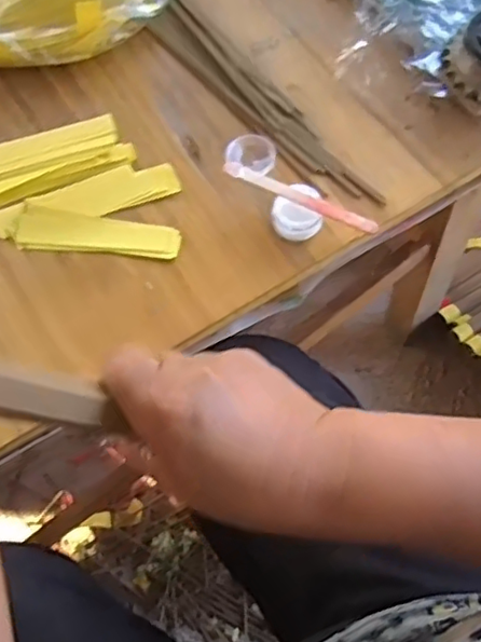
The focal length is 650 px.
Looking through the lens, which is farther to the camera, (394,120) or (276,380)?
(394,120)

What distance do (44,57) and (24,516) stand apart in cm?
55.3

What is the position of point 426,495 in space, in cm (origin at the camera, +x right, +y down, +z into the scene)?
(7.7, 7.2, 26.1)

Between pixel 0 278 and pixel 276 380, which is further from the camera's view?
pixel 0 278

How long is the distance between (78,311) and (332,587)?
264 millimetres

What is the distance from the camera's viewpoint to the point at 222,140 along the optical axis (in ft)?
1.765

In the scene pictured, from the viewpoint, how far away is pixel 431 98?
0.543 meters

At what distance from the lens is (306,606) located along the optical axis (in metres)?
0.423

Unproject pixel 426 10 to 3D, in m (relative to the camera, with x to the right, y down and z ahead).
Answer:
(0.153, -0.253, 0.545)

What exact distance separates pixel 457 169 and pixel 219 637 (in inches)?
23.14

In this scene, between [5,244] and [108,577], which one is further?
[108,577]

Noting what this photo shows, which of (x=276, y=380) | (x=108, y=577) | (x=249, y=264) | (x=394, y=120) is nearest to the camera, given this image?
(x=276, y=380)

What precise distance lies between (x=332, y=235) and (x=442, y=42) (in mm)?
194

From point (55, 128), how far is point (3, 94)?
68 mm

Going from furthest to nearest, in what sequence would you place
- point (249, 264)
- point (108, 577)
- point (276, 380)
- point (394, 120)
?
point (108, 577), point (394, 120), point (249, 264), point (276, 380)

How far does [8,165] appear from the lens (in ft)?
1.736

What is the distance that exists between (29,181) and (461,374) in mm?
628

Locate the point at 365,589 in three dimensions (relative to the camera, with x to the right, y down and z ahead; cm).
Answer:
(8.0, 17.1, 40.0)

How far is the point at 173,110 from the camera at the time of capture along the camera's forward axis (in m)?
0.555

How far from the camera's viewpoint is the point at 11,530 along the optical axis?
81.8 centimetres

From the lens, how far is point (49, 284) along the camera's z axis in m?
0.495

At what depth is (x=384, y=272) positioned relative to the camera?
66.9cm

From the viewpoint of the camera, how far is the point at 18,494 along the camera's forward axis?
846 millimetres
